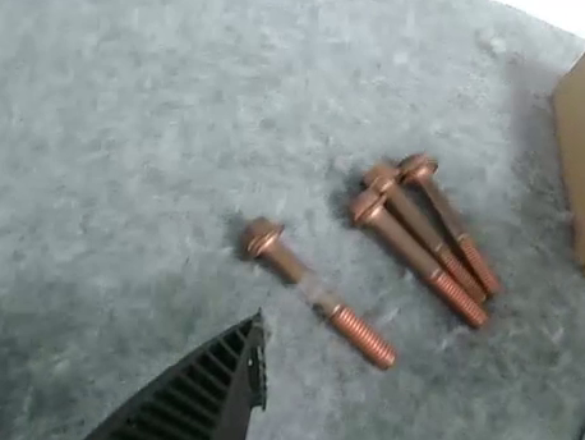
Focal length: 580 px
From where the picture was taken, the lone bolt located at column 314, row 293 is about 22 cm away.
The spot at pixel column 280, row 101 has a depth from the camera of 29 cm.
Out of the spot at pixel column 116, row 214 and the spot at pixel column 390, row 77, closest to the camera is the spot at pixel column 116, row 214.
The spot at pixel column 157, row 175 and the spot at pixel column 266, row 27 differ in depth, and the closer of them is the spot at pixel column 157, row 175.
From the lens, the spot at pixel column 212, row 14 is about 32 cm away.
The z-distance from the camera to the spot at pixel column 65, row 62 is 26 cm.
